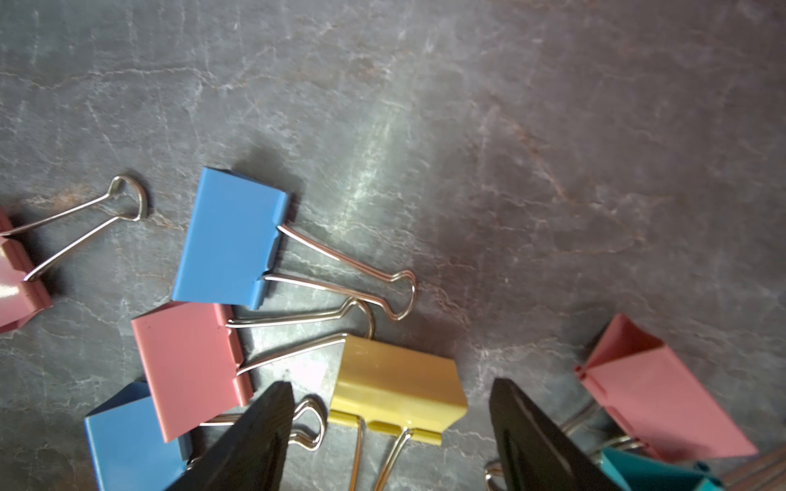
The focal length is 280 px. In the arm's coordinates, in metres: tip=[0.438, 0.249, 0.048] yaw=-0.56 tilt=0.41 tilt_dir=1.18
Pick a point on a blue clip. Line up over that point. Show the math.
Blue clip: at (137, 462)
Where the gripper would land: (391, 386)
Offset right in the image: about -0.122 m
Offset up in the image: about -0.050 m
Image right, in the arm's axes = (cos(yaw), sin(yaw)) = (cos(-0.56), sin(-0.56)) = (0.847, -0.531)
Image up, in the arm's axes = (-sin(yaw), cos(yaw)) = (0.531, 0.847)
Move = offset right * image right + offset up * image up = -0.122 * (0.847, -0.531) + (-0.050) * (0.531, 0.847) = (-0.130, 0.022) m
Goal = tip + move = (0.438, 0.249) + (-0.130, 0.022) = (0.308, 0.271) m
Length of the move = sqrt((-0.130)^2 + 0.022^2) = 0.132 m
Lined up before moving (within 0.02 m)? 0.132 >= 0.02, so no
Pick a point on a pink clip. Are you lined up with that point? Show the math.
Pink clip: at (634, 375)
Where the gripper would land: (391, 386)
Offset right in the image: about 0.091 m
Offset up in the image: about 0.005 m
Image right, in the arm's axes = (cos(yaw), sin(yaw)) = (cos(-0.56), sin(-0.56)) = (0.847, -0.531)
Image up, in the arm's axes = (-sin(yaw), cos(yaw)) = (0.531, 0.847)
Move = offset right * image right + offset up * image up = 0.091 * (0.847, -0.531) + 0.005 * (0.531, 0.847) = (0.080, -0.044) m
Goal = tip + move = (0.438, 0.249) + (0.080, -0.044) = (0.518, 0.205) m
Length of the move = sqrt(0.080^2 + (-0.044)^2) = 0.091 m
Lined up (within 0.02 m)? 0.091 >= 0.02, so no
